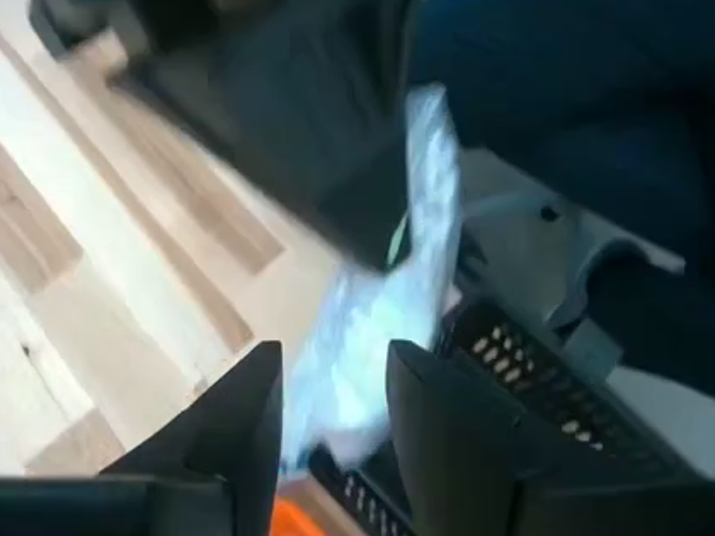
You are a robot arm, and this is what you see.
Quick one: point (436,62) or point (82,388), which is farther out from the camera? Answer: Point (436,62)
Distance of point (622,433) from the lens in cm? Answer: 25.1cm
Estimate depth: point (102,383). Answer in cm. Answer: 27.9cm
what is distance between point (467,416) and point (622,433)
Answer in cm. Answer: 21.0cm
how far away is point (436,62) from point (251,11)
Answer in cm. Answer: 59.0cm
